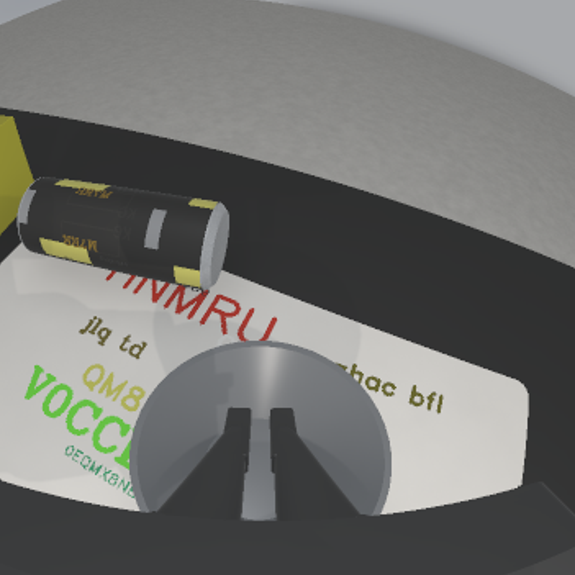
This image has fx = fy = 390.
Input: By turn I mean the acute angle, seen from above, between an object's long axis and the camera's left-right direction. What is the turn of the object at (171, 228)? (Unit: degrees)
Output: 8
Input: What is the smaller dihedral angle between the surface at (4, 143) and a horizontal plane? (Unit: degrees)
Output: 90
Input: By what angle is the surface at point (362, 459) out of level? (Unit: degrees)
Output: 49
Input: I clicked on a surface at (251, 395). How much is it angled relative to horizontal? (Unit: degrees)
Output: 49
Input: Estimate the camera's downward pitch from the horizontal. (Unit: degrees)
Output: 52
